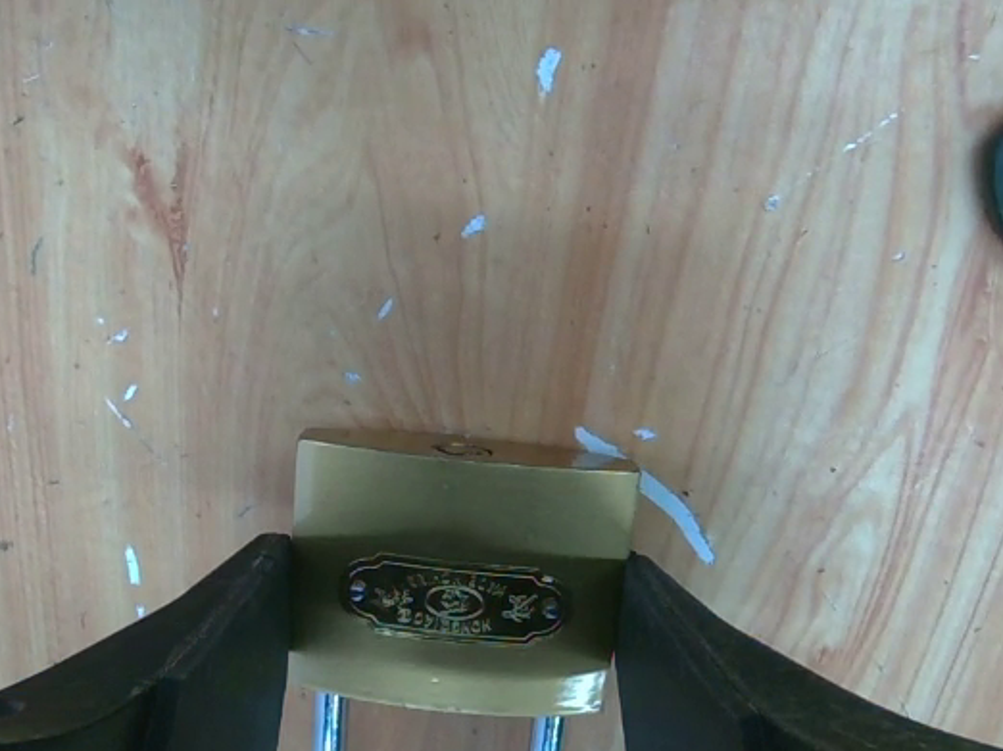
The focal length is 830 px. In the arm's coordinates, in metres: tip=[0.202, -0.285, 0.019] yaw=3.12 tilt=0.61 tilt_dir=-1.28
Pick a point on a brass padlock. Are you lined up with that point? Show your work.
Brass padlock: at (462, 517)
Spot straight below the gripper: (456, 560)
Error right in the picture ~ 0.003 m
Error up in the picture ~ 0.013 m
Picture right, in the arm's axes = (cos(yaw), sin(yaw)) = (cos(3.12), sin(3.12)) = (-1.000, 0.022)
Picture up, in the arm's axes = (-sin(yaw), cos(yaw)) = (-0.022, -1.000)
Move = error right * picture right + error up * picture up = 0.003 * (-1.000, 0.022) + 0.013 * (-0.022, -1.000) = (-0.003, -0.013) m
New position = tip + move = (0.202, -0.285) + (-0.003, -0.013) = (0.199, -0.298) m
Length of the move = sqrt((-0.003)**2 + (-0.013)**2) = 0.013 m
Lined up (within 0.02 m)? 0.013 < 0.02, so yes
